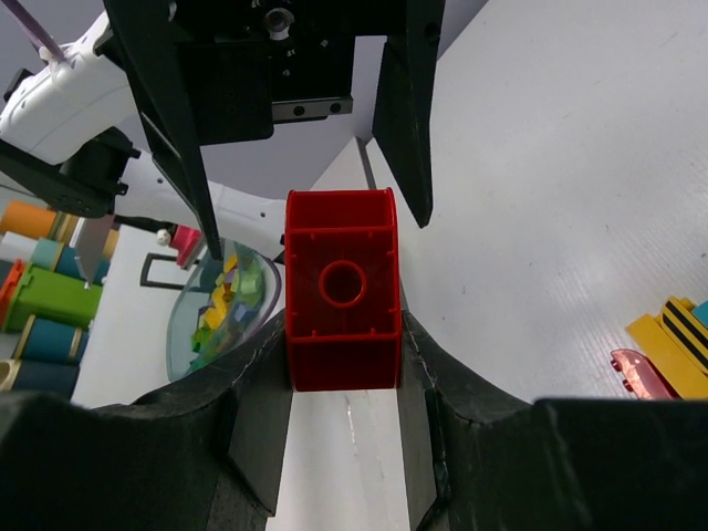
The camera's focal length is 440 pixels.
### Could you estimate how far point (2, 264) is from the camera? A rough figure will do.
Approx. 2178 millimeters

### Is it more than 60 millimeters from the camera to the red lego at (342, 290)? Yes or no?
Yes

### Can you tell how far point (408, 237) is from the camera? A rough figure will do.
Approx. 603 millimeters

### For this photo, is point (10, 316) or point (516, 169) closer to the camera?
Point (516, 169)

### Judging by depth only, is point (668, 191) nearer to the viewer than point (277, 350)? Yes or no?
No

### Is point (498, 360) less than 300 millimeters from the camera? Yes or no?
No

